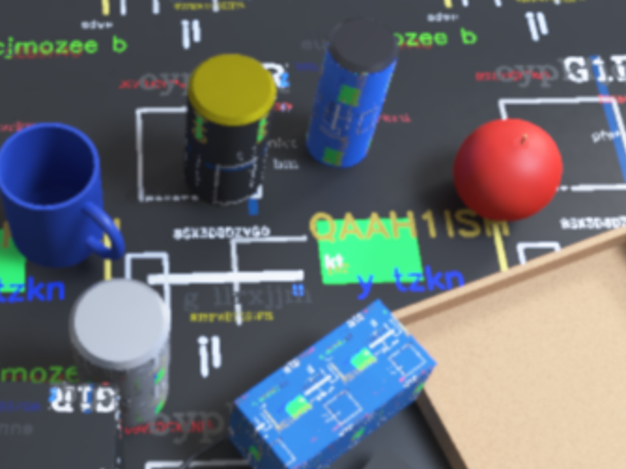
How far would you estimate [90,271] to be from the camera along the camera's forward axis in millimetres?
808

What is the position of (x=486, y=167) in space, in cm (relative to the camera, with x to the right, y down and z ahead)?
(13.2, -5.2, 82.6)

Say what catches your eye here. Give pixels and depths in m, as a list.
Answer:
- tray (619, 451): 0.791 m
- can (350, 90): 0.793 m
- box (327, 398): 0.704 m

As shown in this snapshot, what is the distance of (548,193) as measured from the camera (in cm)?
83.7

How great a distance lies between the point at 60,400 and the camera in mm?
579

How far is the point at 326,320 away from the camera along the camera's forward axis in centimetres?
81.5

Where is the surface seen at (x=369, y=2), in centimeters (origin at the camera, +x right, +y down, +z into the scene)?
(5.0, -21.5, 98.4)

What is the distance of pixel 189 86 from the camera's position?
0.762 metres

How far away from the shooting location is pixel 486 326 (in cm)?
82.8

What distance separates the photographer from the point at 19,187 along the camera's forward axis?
2.644 feet

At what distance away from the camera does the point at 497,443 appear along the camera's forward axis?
78.0 centimetres
